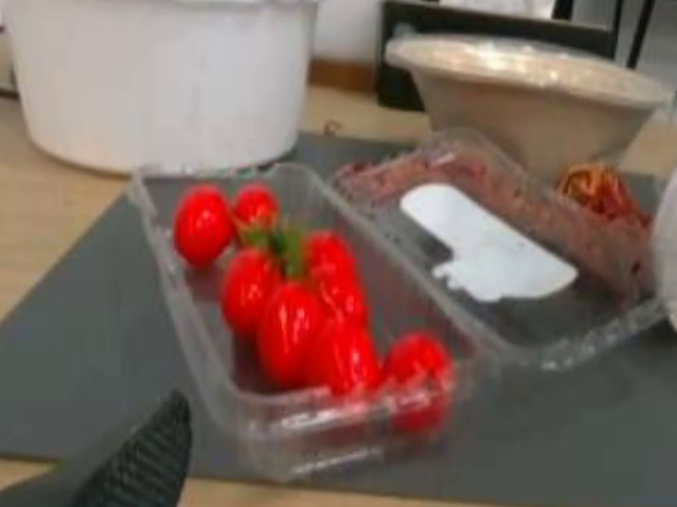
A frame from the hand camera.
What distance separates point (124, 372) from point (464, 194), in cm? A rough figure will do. 20 cm.
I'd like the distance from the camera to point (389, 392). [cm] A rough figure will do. 22 cm.
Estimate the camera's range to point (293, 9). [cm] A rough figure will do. 47 cm.
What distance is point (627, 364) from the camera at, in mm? 311 mm.
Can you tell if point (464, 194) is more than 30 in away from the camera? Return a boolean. False
